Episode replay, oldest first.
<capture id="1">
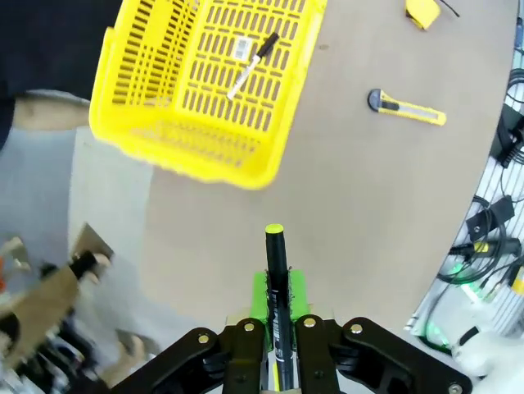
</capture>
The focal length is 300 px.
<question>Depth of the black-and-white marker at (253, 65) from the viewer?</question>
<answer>45.4cm.</answer>
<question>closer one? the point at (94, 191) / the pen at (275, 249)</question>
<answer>The pen at (275, 249).</answer>
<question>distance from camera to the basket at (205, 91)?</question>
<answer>48.9cm.</answer>
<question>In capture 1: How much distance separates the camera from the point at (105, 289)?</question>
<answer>181.5cm.</answer>
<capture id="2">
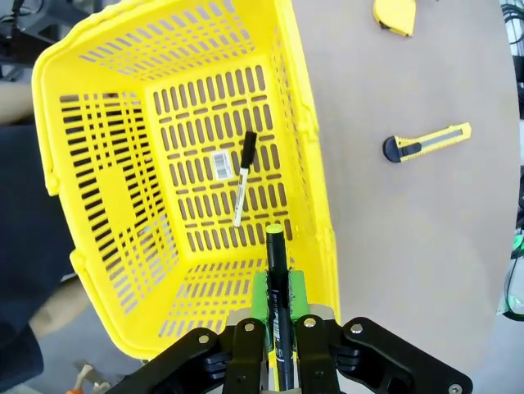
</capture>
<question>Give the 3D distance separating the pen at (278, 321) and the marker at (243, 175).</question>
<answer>28.0cm.</answer>
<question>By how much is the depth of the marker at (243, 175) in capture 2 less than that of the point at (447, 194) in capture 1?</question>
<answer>6.8cm.</answer>
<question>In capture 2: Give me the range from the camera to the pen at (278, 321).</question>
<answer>13.4cm.</answer>
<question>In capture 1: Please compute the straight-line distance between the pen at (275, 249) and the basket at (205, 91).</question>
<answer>42.3cm.</answer>
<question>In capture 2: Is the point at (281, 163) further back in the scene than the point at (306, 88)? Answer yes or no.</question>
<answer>Yes.</answer>
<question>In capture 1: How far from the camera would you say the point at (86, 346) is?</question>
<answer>202.5cm.</answer>
